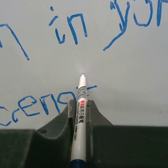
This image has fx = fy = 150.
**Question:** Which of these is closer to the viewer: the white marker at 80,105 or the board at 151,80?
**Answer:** white marker

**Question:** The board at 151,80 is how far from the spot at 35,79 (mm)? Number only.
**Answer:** 158

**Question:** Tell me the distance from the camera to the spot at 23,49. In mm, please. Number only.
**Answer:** 178

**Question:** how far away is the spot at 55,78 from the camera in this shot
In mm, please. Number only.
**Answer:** 197

